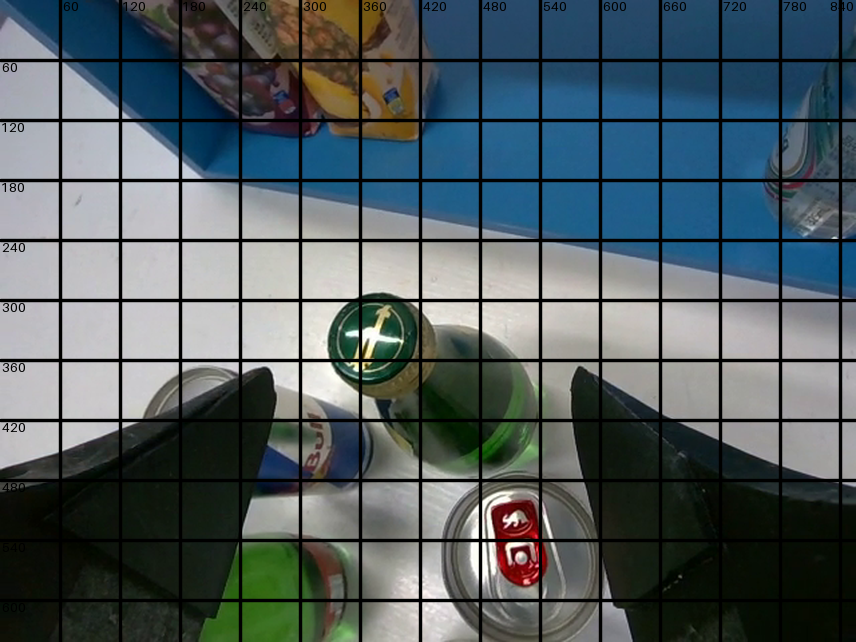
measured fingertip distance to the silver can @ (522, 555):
0.065 m.
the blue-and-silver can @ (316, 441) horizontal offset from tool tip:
Left: 0.053 m.
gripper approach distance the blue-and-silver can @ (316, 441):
0.032 m.
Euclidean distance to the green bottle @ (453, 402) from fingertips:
0.033 m.
